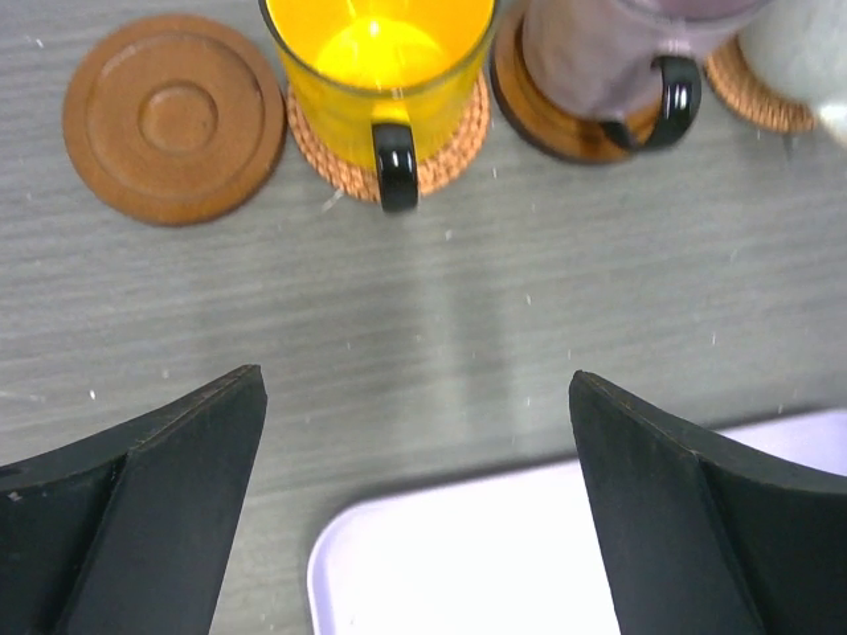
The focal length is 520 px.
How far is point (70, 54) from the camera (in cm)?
26.9
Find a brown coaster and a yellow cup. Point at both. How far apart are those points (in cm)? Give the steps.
Brown coaster: pixel (175, 115), depth ≈ 26.4 cm
Yellow cup: pixel (380, 72), depth ≈ 25.8 cm
Gap in the image plane ≈ 10.8 cm
Depth gap = 26.4 - 25.8 = 0.6 cm
Distance = √(gap in the image plane² + depth gap²) = √(10.8² + 0.6²) = 10.8 cm
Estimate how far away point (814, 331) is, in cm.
27.9
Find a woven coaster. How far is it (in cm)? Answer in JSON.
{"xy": [357, 181], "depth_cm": 26.6}
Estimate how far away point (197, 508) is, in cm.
10.5
